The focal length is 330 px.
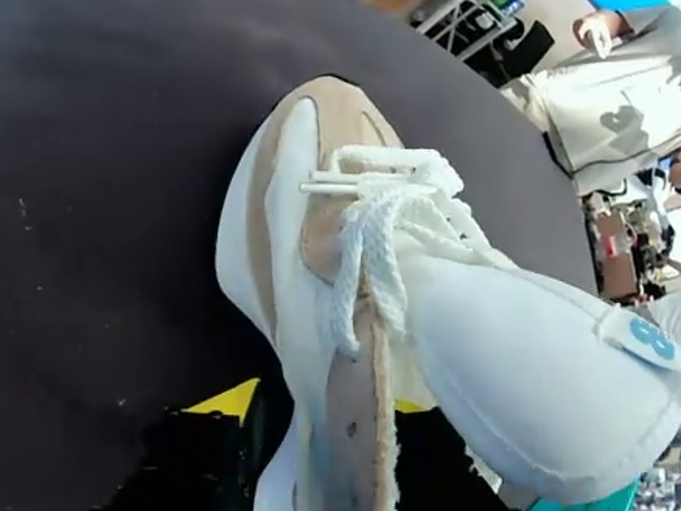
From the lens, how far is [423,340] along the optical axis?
0.272 feet

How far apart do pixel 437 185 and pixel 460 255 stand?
1.17 inches

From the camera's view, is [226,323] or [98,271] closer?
[98,271]

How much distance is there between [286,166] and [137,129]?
0.105 m

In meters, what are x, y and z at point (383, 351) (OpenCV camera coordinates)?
(0.011, 0.023, 0.077)

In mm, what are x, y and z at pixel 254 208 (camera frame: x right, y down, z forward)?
(-32, -17, 118)

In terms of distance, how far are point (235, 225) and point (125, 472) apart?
0.422ft

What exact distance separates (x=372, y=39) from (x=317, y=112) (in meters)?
0.254

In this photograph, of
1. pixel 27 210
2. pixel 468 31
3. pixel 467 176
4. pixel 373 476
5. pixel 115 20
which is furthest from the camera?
pixel 468 31

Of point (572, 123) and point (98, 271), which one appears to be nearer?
point (98, 271)

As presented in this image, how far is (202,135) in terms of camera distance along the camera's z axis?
168mm

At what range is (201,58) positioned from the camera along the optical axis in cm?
17.8

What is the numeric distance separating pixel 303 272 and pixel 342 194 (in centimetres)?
2.7

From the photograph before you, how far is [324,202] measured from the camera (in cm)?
10.4

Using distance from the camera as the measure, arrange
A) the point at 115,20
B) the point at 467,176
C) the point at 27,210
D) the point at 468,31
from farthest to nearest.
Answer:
the point at 468,31, the point at 467,176, the point at 115,20, the point at 27,210

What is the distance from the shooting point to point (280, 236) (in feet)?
0.346

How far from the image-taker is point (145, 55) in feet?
0.510

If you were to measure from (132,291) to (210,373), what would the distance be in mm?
54

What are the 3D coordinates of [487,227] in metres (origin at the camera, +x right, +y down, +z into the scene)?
(0.152, -0.028, 0.314)

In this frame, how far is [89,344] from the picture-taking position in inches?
4.40

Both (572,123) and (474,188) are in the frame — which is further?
(572,123)

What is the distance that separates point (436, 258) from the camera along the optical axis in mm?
91

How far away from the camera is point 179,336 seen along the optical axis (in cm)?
13.8
